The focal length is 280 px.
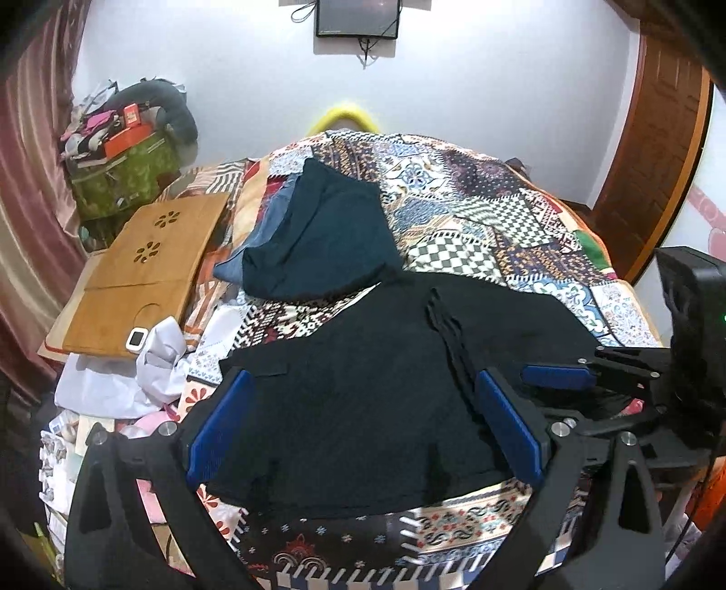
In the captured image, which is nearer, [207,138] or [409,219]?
[409,219]

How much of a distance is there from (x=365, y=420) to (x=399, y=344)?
0.081 m

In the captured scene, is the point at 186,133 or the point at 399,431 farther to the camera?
the point at 186,133

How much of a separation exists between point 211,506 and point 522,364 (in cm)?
32.5

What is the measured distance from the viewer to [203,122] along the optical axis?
3.773ft

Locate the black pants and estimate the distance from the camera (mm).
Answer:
(363, 345), 269 mm

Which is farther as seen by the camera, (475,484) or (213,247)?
(213,247)

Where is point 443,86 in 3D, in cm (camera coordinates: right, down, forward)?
(43.4, -113.1, 118.5)

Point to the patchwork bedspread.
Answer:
[499,218]

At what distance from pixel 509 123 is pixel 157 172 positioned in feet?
6.705

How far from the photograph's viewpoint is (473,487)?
14.6 cm

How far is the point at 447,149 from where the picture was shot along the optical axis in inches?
30.37

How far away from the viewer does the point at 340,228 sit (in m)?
0.498

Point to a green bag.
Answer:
[127, 177]

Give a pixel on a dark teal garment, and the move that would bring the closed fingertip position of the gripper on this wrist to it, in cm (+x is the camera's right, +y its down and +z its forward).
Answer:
[327,236], offset (-6.4, -13.2, 34.7)

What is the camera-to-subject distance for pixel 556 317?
11.12 inches

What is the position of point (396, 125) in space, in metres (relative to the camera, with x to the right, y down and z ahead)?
(0.183, -0.935, 1.362)

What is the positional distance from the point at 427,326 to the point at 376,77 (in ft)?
4.731

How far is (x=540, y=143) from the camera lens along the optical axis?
1439 millimetres

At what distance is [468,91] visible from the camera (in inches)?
47.38

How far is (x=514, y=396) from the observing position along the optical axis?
85 millimetres

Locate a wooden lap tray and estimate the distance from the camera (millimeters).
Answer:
(145, 268), 460 millimeters
